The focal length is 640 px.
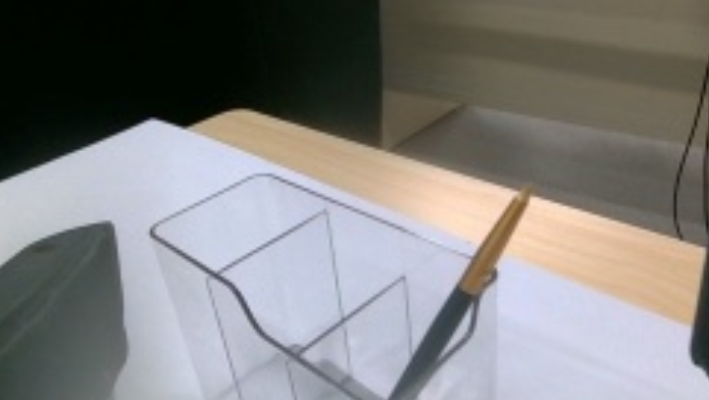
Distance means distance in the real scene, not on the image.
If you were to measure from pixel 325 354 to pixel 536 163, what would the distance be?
68.44 inches

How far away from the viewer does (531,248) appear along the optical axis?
0.42 m

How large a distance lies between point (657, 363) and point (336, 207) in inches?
6.73

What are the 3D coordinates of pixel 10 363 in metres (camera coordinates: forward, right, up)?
(0.063, -0.034, -0.016)

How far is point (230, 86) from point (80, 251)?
164.5 centimetres

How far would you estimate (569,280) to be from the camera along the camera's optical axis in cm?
35.7

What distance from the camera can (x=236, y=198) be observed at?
0.28 m

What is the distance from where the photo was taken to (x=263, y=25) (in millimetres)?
1558

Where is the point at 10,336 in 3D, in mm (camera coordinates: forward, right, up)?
(64, -35, -14)

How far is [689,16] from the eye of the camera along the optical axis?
4.129 ft

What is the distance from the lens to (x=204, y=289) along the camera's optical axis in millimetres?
233

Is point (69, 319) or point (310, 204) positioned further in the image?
point (310, 204)

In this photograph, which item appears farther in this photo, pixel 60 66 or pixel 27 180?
pixel 60 66

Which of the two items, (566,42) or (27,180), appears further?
(566,42)

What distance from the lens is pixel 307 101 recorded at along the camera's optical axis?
1.57 metres

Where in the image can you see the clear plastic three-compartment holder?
(316, 342)

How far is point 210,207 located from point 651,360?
215mm

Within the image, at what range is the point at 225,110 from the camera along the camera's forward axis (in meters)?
1.68
